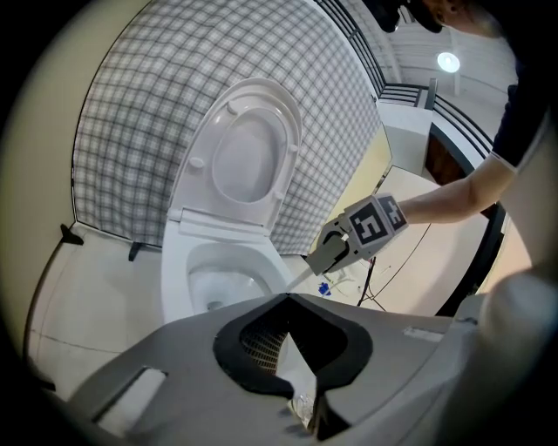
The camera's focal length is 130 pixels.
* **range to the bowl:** 9.5 inches.
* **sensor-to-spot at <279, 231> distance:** 40.9 inches.
